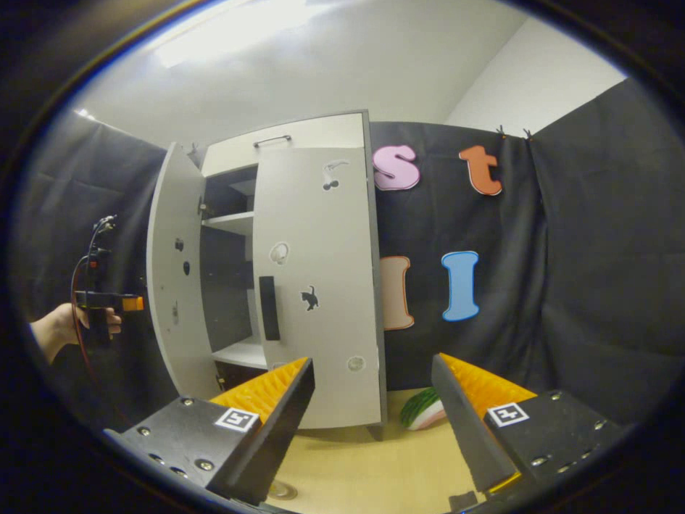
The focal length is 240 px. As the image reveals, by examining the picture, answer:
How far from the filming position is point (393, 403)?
74.9 cm

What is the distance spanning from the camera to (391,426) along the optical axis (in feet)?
1.933

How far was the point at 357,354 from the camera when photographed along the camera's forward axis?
0.469m

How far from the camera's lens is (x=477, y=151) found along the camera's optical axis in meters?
0.827

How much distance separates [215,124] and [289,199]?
2.163 meters

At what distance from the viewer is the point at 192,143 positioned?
97.8 centimetres

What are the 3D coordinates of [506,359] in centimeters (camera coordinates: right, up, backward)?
(73.8, -54.0, -76.7)

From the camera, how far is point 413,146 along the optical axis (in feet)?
2.819

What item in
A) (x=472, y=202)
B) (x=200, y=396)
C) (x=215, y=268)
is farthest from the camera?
(x=472, y=202)

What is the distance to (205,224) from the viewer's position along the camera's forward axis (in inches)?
23.76

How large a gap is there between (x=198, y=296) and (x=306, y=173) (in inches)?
18.69

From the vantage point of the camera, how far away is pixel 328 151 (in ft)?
1.707

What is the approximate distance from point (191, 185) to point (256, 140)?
240mm

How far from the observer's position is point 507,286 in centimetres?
77.9

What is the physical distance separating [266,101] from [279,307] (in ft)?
6.969

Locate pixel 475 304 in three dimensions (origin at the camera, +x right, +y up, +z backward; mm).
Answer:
(533, -215, -803)

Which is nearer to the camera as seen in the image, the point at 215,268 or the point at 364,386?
the point at 364,386

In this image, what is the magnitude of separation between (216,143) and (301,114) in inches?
67.98

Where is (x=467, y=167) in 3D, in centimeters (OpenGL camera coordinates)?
(52.3, 44.5, -82.5)

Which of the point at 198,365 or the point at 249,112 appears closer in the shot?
the point at 198,365

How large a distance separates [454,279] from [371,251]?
50.4cm

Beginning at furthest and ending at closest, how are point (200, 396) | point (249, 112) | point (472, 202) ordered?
point (249, 112)
point (472, 202)
point (200, 396)

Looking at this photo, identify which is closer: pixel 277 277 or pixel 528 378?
pixel 277 277
